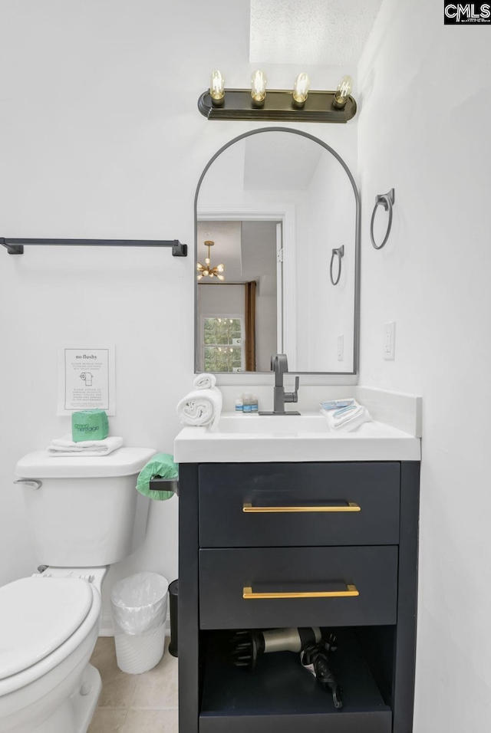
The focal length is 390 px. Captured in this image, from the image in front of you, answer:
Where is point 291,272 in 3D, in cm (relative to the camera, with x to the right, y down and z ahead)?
(18, -37, 156)

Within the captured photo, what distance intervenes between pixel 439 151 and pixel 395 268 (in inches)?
13.6

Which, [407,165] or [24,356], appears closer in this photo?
[407,165]

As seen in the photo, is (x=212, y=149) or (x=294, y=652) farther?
(x=212, y=149)

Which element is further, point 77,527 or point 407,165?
point 77,527

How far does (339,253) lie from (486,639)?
1270 millimetres

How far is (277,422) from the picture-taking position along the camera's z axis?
143 centimetres

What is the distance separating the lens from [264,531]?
1.01 meters

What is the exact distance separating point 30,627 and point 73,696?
476 mm

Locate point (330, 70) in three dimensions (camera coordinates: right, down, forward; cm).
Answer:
(34, -117, 156)

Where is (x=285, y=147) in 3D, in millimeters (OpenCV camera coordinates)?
(159, -867, 1558)

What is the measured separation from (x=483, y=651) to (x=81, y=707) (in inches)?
45.6

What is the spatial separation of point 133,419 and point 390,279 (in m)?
1.08

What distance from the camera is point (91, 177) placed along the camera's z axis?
1.54m

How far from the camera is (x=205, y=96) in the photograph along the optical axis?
150 centimetres

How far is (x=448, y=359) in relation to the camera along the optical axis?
0.90 m

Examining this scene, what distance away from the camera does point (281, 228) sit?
1.55 m

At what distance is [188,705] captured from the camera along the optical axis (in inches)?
40.8

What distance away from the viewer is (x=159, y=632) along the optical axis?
4.66 feet

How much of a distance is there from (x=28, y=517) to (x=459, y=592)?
4.43ft

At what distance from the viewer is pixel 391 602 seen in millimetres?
1025
